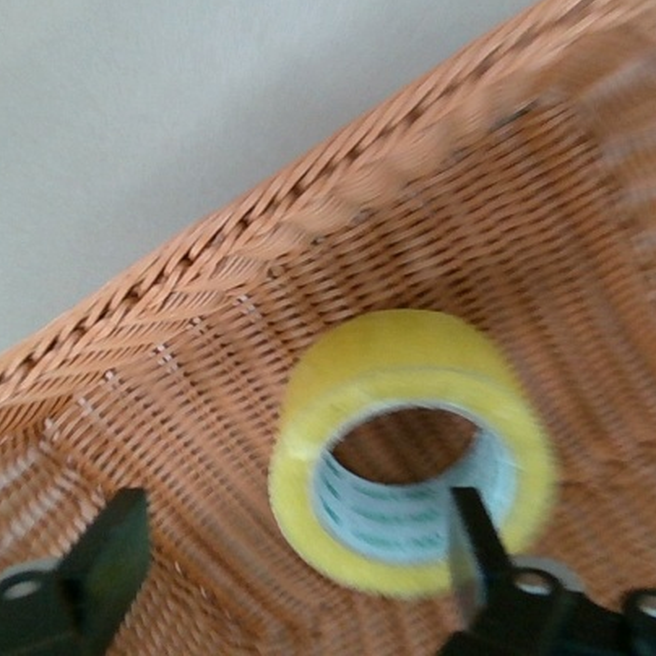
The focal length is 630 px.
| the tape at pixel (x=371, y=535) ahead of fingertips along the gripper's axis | 9.6 cm. |
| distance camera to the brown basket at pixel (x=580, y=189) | 26.1 cm. |
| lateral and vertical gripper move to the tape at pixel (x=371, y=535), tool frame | 2.4 cm right; 5.7 cm down. |
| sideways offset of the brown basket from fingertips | 11.1 cm right. |
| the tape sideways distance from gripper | 2.4 cm right. |
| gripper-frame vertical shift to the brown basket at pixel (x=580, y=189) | 8.8 cm up. |
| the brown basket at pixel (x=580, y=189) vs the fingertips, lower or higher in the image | Higher. |
